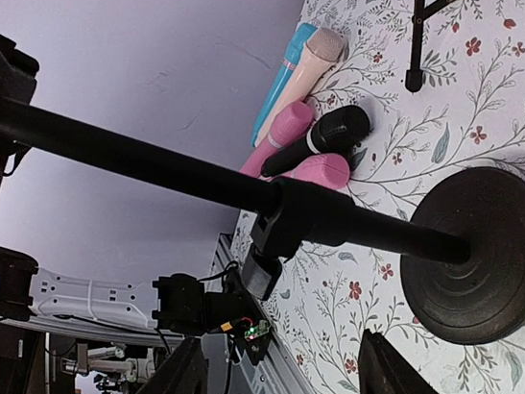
### Would the NumPy slice img[:, img.shape[1] // 2:] include the round-foot stand at (475, 301)?
yes

### Which vertical edge of the picture, left or right, is furthest from the round-foot stand at (475, 301)?
left

